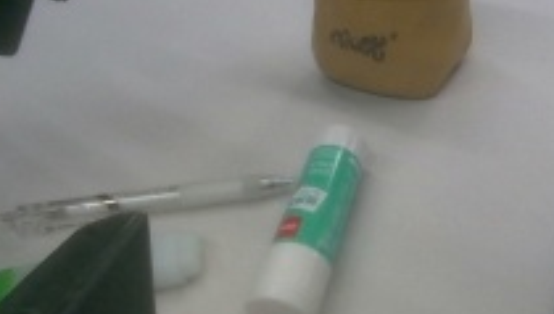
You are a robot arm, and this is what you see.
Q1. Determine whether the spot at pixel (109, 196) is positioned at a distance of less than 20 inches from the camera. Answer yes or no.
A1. Yes

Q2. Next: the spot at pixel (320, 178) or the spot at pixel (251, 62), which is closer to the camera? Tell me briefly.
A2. The spot at pixel (320, 178), I think.

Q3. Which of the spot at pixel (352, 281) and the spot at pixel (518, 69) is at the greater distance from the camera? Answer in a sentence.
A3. The spot at pixel (518, 69) is deeper.

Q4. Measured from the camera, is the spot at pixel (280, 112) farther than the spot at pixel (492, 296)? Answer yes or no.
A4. Yes

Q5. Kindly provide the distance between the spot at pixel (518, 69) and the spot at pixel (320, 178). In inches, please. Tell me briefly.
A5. Approximately 5.6 inches.

